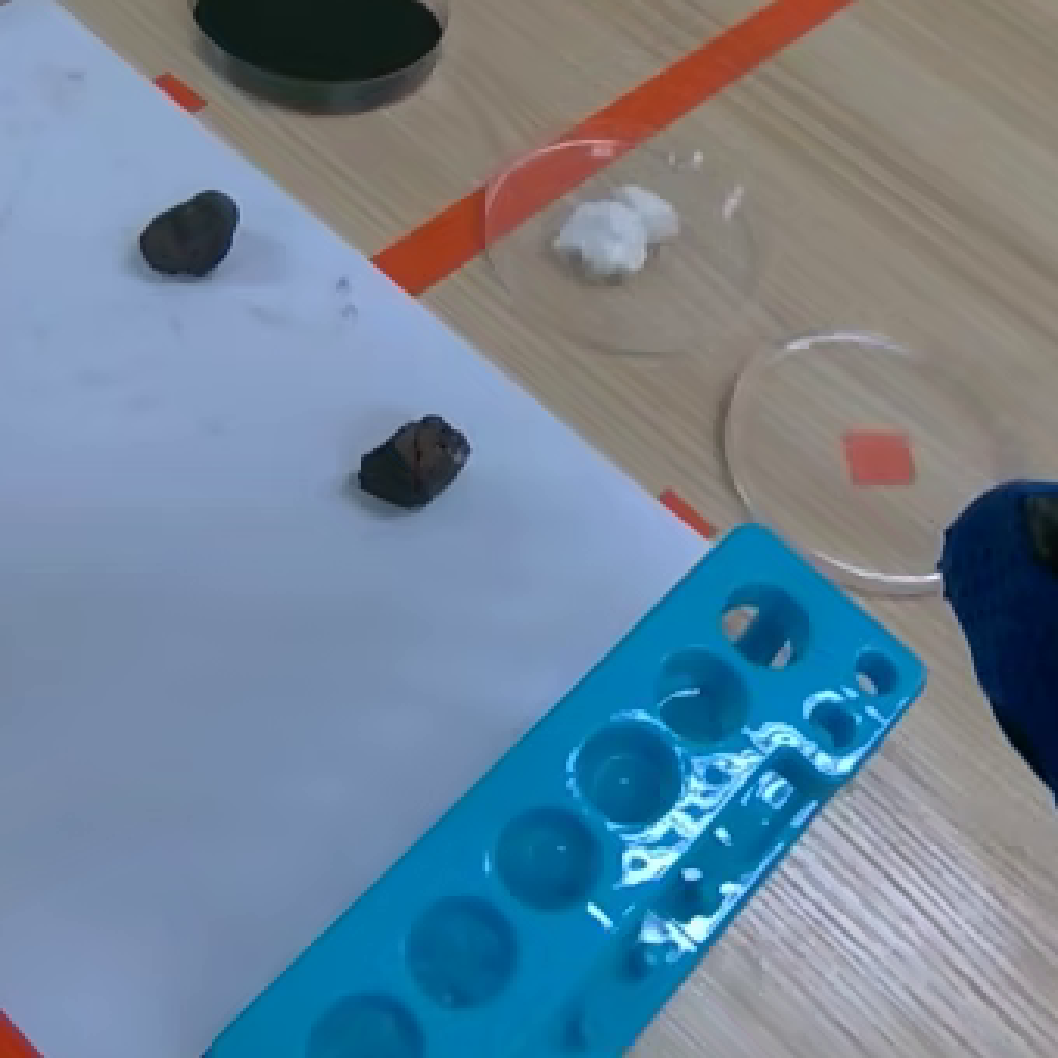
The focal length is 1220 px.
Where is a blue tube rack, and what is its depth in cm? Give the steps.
Location: (592, 903)
Opposite edges: (439, 820), (661, 1010)
Span in the image = sqrt((661 - 439)^2 + (1010 - 820)^2) = 292 px
Actual span ≈ 5.3 cm
Distance from the camera = focal length * actual span / span in the image = 1220 * 5.3 / 292 = 22.1 cm
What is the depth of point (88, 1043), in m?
0.253
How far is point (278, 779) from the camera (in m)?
0.289
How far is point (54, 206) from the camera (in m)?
0.364
